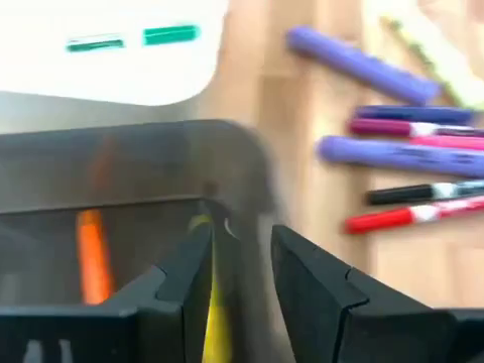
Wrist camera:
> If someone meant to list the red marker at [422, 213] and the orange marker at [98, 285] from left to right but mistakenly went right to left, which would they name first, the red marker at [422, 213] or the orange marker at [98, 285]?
the red marker
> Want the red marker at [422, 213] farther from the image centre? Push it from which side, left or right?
left
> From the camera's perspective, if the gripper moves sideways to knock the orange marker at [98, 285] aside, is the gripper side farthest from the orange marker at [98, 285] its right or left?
right
